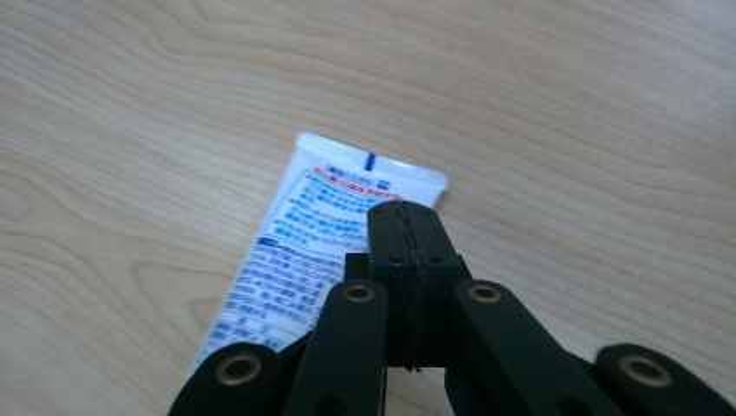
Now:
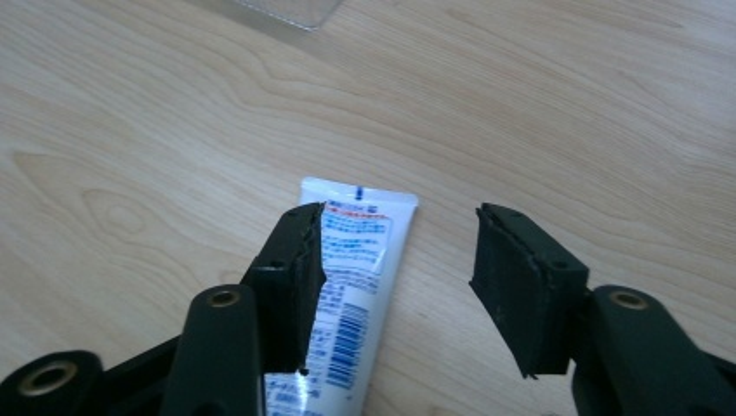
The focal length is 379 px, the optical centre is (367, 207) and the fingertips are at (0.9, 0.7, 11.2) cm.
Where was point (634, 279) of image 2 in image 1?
[680, 242]
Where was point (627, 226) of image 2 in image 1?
[664, 175]
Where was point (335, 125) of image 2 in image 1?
[285, 72]
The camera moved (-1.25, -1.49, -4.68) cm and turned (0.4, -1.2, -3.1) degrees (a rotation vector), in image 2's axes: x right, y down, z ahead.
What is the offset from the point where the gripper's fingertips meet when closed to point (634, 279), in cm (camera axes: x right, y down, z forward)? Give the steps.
Same point in image 1: (680, 242)
Lens distortion: small
Corrected for the turn = (680, 242) rotated by (-0.4, 1.2, 3.1) degrees = (691, 263)
Disparity in x = 691 - 634 = 57 px
Pixels from centre = 691 - 367 = 324 px
Depth = (focal length · move right - pixels from centre · move ahead) / disparity = (379 · (-1.25) - 324 · (-4.68)) / 57 = (-473.75 - (-1516.32)) / 57 = 1042.57 / 57 = 18.3 cm
Right of the camera ≈ 13.0 cm
Down from the camera ≈ 3.6 cm
Offset = (right, down, depth) - fingertips = (13.0, 3.6, 18.3) - (0.9, 0.7, 11.2) = (12.1, 2.9, 7.1) cm
Between the fingers? no
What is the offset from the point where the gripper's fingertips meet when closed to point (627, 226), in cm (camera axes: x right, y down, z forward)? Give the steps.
Same point in image 1: (664, 175)
Lens distortion: small
Corrected for the turn = (664, 175) rotated by (-0.4, 1.2, 3.1) degrees = (678, 194)
Disparity in x = 678 - 627 = 51 px
Pixels from centre = 678 - 367 = 311 px
Depth = (focal length · move right - pixels from centre · move ahead) / disparity = (379 · (-1.25) - 311 · (-4.68)) / 51 = (-473.75 - (-1455.48)) / 51 = 981.73 / 51 = 19.2 cm
Right of the camera ≈ 13.3 cm
Down from the camera ≈ 1.0 cm
Offset = (right, down, depth) - fingertips = (13.3, 1.0, 19.2) - (0.9, 0.7, 11.2) = (12.4, 0.3, 8.0) cm
Between the fingers? no
